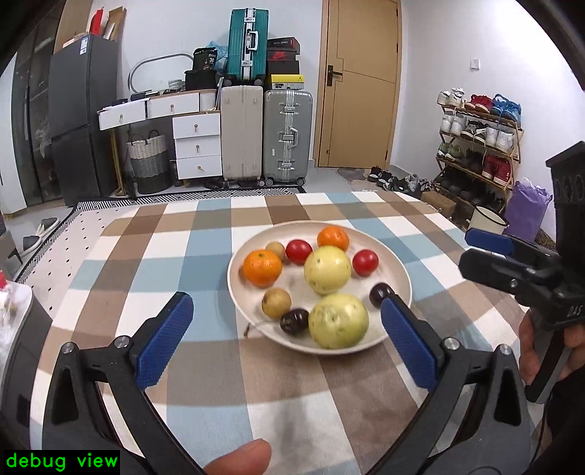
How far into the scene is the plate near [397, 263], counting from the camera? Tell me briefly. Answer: Roughly 11.0in from the viewpoint.
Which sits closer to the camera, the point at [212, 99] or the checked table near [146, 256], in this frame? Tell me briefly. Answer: The checked table near [146, 256].
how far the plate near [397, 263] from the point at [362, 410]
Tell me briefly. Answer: Around 7.8in, point to point.
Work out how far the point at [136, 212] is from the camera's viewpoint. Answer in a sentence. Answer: The camera is 16.7in from the point at [136, 212].
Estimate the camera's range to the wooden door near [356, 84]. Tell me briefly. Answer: Depth: 87.8in.
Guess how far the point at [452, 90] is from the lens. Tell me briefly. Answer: Close to 49.0in.
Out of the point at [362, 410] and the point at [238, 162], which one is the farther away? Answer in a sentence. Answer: The point at [238, 162] lies farther out.
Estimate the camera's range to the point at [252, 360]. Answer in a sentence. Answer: That's 7.4in.
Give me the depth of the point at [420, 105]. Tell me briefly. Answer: About 83.7in.
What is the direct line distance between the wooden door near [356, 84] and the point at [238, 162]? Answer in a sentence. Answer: It's about 69.0in.
